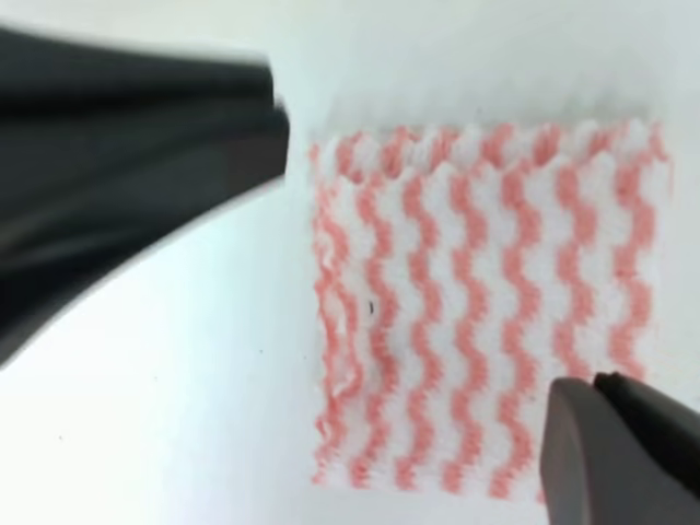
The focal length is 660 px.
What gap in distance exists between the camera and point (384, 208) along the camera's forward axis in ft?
0.714

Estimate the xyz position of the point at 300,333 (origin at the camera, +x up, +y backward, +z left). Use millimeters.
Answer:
(-18, -233, 13)

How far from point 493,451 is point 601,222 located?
8.0 cm

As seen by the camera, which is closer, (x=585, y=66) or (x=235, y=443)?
(x=585, y=66)

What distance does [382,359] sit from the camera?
224 mm

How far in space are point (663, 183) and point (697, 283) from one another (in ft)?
0.102

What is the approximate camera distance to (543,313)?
0.681 feet

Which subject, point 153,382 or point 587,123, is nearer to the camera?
point 587,123

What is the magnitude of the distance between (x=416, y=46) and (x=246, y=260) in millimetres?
92

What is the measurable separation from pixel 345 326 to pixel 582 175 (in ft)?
0.292

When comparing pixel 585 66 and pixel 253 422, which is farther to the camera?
pixel 253 422

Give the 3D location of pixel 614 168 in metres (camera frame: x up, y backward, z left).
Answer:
(0.033, -0.198, -0.082)

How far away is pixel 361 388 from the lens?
0.227m

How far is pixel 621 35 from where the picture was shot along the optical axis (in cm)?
19.5

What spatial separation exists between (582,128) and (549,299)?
52 millimetres

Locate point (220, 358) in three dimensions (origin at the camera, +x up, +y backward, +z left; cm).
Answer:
(-2.8, -24.3, 4.3)

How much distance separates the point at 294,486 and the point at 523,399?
87 millimetres

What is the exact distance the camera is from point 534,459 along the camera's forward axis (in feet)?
0.698

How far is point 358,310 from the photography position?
8.84 inches

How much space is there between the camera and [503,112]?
0.207m

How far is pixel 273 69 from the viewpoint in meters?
0.226
